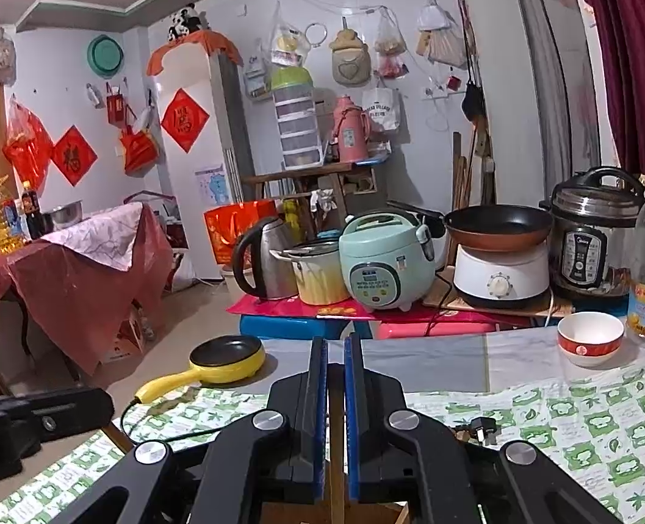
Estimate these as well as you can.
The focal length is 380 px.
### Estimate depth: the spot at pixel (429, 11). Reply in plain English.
The spot at pixel (429, 11) is at a depth of 184.6 cm.

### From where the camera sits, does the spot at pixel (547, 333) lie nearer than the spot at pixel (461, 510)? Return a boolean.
False

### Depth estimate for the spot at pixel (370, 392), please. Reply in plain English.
From the look of it, the spot at pixel (370, 392) is 9.2 cm from the camera.

